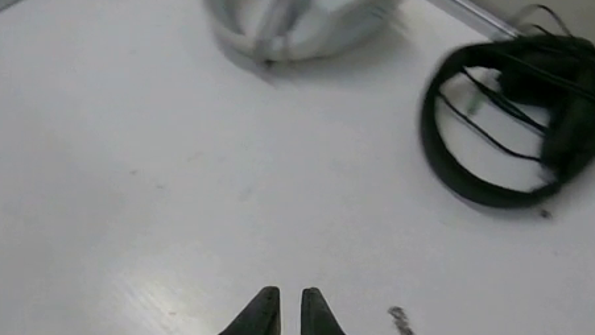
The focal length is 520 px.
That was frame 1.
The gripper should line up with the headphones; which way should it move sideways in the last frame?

right

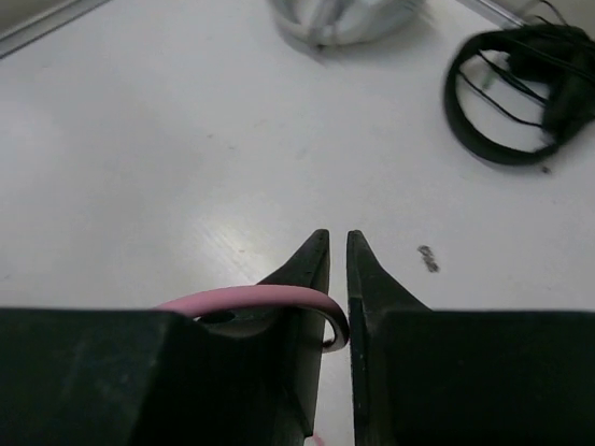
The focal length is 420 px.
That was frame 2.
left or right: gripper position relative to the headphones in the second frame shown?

left

